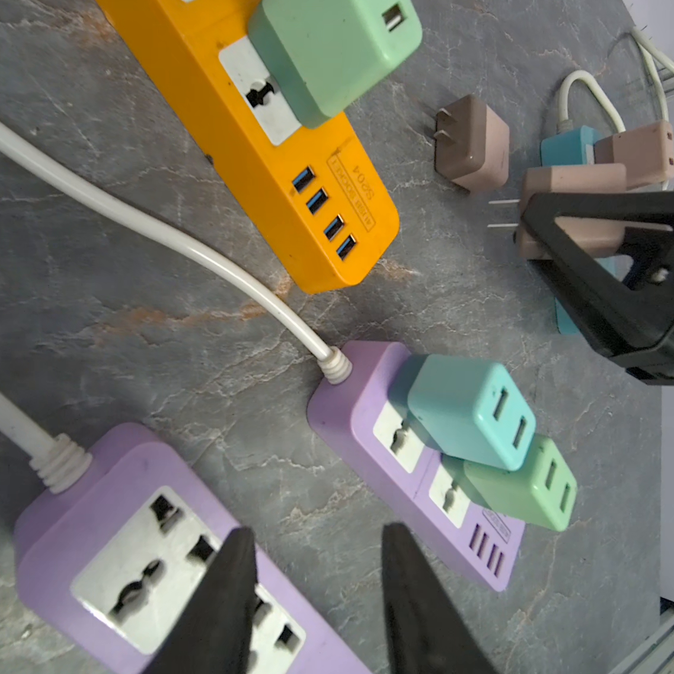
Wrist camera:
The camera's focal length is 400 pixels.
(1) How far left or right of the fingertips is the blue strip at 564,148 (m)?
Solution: Right by 0.214m.
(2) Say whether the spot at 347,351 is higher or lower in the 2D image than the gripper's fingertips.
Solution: Higher.
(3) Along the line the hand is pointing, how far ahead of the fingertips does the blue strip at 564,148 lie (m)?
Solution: 0.291m.
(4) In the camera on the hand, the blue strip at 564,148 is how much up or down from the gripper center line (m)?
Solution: Up by 0.060m.
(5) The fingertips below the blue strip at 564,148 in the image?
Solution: Yes.
